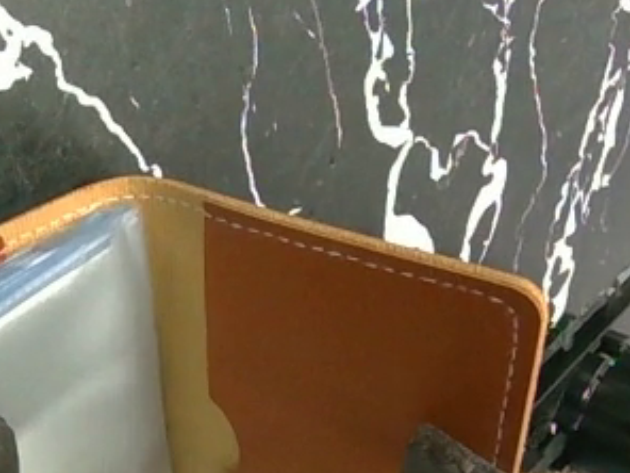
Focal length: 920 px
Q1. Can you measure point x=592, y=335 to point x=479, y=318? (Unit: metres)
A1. 0.289 m.

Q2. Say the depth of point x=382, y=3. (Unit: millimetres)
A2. 212 mm.

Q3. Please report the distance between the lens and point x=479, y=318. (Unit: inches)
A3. 5.4 in.

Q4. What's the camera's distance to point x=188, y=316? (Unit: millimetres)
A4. 165 mm.

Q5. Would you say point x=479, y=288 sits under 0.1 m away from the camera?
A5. No.

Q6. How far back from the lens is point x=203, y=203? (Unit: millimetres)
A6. 154 mm.

